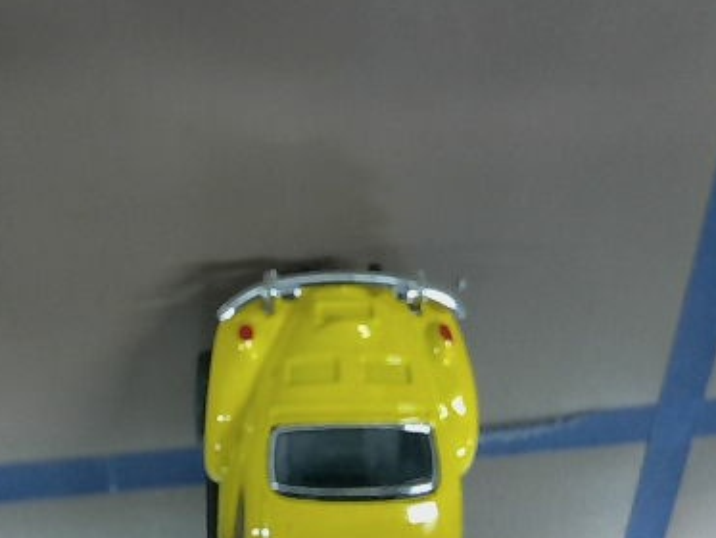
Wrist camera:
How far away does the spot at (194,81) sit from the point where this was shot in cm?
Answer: 15.0 centimetres
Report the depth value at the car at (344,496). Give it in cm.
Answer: 14.2 centimetres
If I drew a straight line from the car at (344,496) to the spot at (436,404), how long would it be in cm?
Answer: 2.2 centimetres
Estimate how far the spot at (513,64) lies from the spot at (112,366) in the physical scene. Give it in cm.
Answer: 9.5 centimetres
